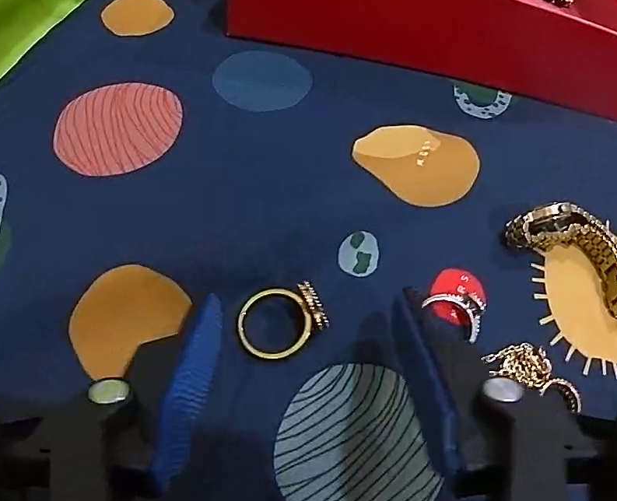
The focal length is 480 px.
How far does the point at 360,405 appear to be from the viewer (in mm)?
123

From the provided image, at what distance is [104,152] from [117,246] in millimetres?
40

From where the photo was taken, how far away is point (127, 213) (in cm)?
14.2

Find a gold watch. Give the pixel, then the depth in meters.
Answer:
[599, 261], 0.161 meters

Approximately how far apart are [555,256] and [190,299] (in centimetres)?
12.8

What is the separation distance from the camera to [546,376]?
0.13m

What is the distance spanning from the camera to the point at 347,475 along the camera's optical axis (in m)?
0.11

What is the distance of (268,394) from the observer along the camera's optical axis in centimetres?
12.1

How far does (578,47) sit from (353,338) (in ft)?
0.54

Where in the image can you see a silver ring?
(459,310)

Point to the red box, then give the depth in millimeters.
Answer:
(420,36), 188 millimeters

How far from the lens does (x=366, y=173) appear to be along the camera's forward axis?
0.541ft

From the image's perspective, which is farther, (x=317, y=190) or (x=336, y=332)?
(x=317, y=190)

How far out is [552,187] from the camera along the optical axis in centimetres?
17.9

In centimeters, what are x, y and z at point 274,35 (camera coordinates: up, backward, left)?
(9.4, -19.6, 1.5)

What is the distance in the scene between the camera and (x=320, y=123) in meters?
0.18

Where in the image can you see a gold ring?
[276,333]

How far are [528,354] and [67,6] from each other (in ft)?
0.84

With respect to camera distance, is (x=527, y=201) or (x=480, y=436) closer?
(x=480, y=436)

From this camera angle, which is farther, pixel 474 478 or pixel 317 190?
pixel 317 190

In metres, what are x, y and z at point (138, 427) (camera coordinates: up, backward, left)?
(-0.031, -0.074, 0.028)

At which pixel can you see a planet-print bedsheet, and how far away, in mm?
[272,168], 160 mm
